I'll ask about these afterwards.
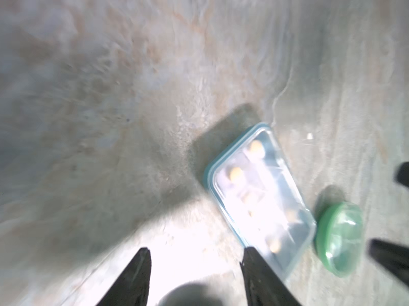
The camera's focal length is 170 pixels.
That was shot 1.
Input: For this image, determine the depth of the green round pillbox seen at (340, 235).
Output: 195mm.
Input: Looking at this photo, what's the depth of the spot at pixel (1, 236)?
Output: 81mm.
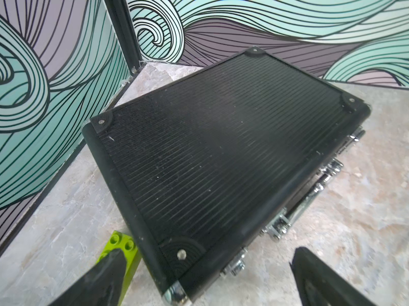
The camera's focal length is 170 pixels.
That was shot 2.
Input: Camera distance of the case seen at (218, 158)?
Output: 164mm.
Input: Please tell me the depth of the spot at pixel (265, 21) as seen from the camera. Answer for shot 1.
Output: 160mm.
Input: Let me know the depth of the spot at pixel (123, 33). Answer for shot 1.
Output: 107mm.
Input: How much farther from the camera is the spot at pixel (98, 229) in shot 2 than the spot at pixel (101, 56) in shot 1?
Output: 96mm.
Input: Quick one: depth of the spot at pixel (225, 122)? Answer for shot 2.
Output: 191mm.
